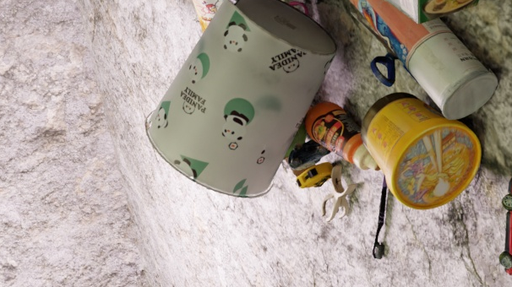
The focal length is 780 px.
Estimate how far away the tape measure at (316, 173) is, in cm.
128.6
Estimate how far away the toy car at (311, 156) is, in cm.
127.1
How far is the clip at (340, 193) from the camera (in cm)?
126.9
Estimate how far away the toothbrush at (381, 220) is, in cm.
116.6
